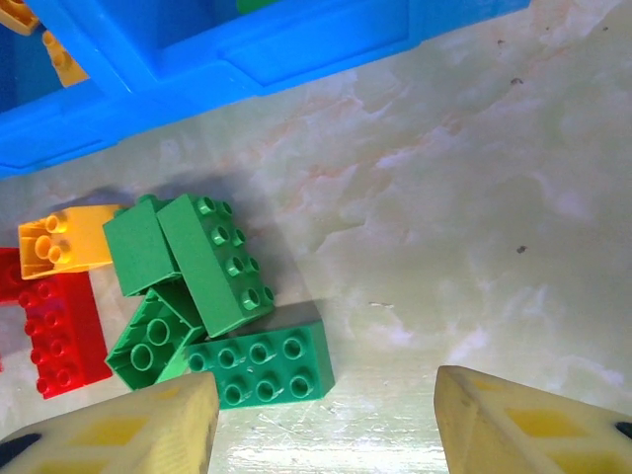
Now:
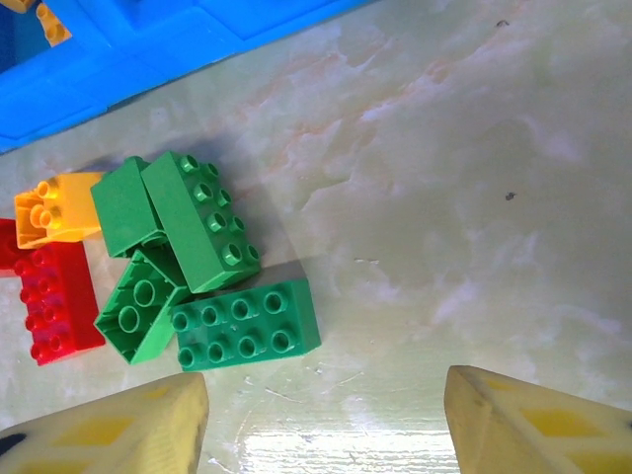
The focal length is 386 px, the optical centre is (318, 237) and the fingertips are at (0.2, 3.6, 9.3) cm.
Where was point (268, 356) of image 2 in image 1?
[285, 400]
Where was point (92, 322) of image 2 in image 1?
[103, 359]
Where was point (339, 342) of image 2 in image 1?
[353, 382]
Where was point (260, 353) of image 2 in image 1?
[277, 395]
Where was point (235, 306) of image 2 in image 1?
[253, 350]
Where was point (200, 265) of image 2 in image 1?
[218, 308]
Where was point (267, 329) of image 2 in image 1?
[284, 372]
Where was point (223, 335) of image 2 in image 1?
[240, 376]
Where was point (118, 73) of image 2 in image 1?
[135, 114]
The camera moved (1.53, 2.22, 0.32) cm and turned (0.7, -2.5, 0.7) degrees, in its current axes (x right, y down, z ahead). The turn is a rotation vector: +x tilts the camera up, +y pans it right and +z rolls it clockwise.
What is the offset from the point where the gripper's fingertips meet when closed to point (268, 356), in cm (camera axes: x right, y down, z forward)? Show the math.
Match in image 1: (285, 400)
Lens distortion: small
With the camera's turn undone = (285, 400) rotated by (-0.7, 2.5, -0.7) degrees = (304, 405)
Shift in y = 405 − 356 = 49 px
Pixels from centre = 405 − 237 = 168 px
Depth = (focal length × move down − pixels from centre × move ahead) ÷ shift = (386 × 2.22 − 168 × 0.32) ÷ 49 = (856.92 − 53.76) ÷ 49 = 803.16 ÷ 49 = 16.4 cm
Right of the camera = (x − centre x) × depth ÷ focal length = (268 − 318) × 16.4 ÷ 386 = -2.1 cm
Down from the camera = (y − centre y) × depth ÷ focal length = (356 − 237) × 16.4 ÷ 386 = 5.1 cm
From the fingertips = (right, down, depth) − fingertips = (-2.1, 5.1, 16.4) − (0.2, 3.6, 9.3) = (-2.3, 1.5, 7.1) cm
Would closing now pinch that exact spot? no
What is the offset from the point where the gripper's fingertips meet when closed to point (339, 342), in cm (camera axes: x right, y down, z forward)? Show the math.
Match in image 1: (353, 382)
Lens distortion: small
With the camera's turn undone = (353, 382) rotated by (-0.7, 2.5, -0.7) degrees = (372, 388)
Shift in y = 388 − 342 = 46 px
Pixels from centre = 388 − 237 = 151 px
Depth = (focal length × move down − pixels from centre × move ahead) ÷ shift = (386 × 2.22 − 151 × 0.32) ÷ 46 = (856.92 − 48.32) ÷ 46 = 808.6 ÷ 46 = 17.6 cm
Right of the camera = (x − centre x) × depth ÷ focal length = (339 − 318) × 17.6 ÷ 386 = 1.0 cm
Down from the camera = (y − centre y) × depth ÷ focal length = (342 − 237) × 17.6 ÷ 386 = 4.8 cm
From the fingertips = (right, down, depth) − fingertips = (1.0, 4.8, 17.6) − (0.2, 3.6, 9.3) = (0.8, 1.2, 8.3) cm
Would closing now pinch that exact spot? no
